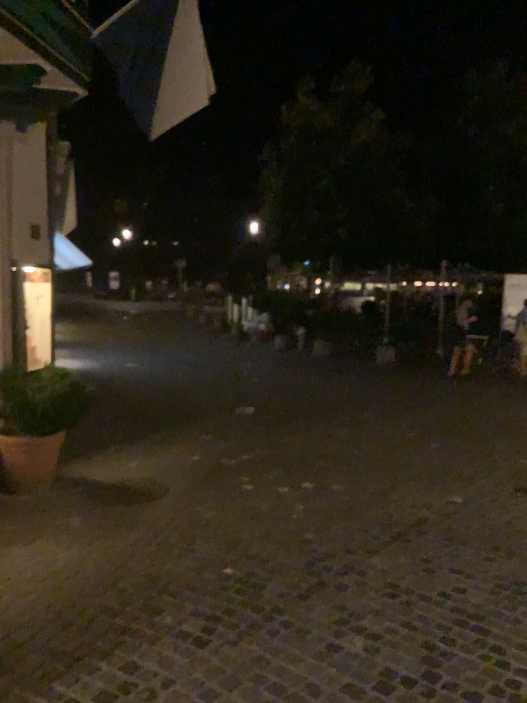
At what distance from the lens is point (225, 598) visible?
317cm

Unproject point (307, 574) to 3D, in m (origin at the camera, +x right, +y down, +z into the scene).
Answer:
(0.27, 1.36, 3.49)

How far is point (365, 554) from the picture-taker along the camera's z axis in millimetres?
3785

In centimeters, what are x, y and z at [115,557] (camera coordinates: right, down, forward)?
(-91, 132, 366)

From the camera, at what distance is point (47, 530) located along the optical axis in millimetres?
4051

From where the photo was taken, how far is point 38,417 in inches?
184

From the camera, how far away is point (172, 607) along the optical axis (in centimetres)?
308

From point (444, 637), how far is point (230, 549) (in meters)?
1.43

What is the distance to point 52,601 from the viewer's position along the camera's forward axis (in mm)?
3113

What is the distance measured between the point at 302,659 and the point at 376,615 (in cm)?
57

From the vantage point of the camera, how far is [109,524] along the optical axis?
419cm

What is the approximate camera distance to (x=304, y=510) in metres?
4.54

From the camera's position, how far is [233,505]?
464 centimetres

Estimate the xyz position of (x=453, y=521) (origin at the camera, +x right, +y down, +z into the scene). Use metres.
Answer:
(1.42, 1.32, 4.41)
